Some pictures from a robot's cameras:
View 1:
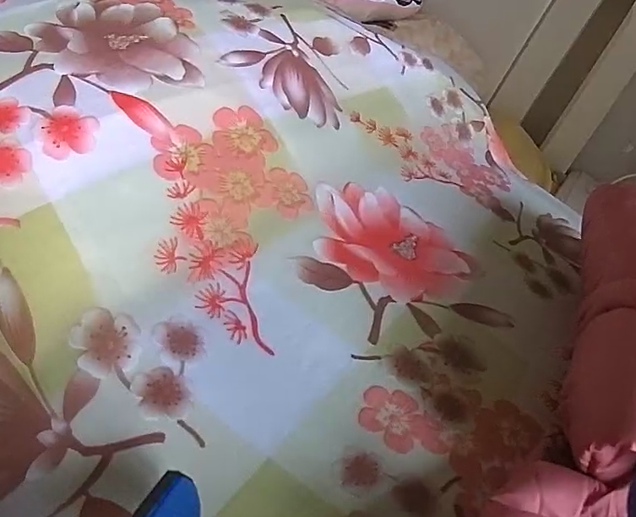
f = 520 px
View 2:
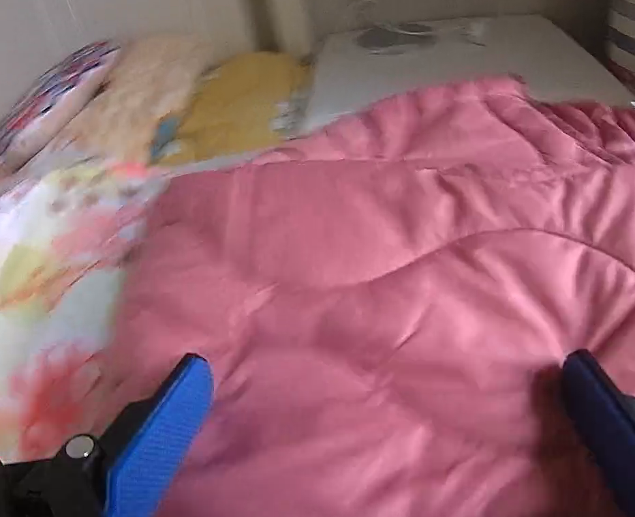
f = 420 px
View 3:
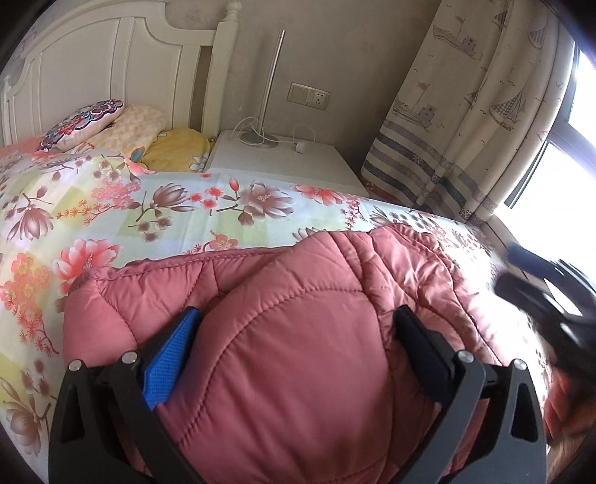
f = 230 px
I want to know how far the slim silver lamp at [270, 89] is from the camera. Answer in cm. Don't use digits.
seventy-eight centimetres
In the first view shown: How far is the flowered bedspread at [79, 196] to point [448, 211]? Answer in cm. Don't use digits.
twenty centimetres
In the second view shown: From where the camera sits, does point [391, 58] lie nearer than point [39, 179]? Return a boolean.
false
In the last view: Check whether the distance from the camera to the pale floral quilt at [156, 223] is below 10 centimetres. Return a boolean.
false
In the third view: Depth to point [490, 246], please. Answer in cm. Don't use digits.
forty-four centimetres
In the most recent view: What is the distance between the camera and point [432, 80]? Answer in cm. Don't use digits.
fifty-four centimetres
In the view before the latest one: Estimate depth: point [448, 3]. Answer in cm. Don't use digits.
seventy-six centimetres
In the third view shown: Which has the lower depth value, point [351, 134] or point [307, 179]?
point [307, 179]
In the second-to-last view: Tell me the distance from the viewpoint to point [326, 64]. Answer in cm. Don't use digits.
seventy-four centimetres
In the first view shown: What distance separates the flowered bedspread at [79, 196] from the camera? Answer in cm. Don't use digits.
sixteen centimetres
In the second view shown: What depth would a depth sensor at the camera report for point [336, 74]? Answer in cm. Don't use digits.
seventy centimetres
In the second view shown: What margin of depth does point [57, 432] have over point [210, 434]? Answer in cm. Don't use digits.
seven centimetres
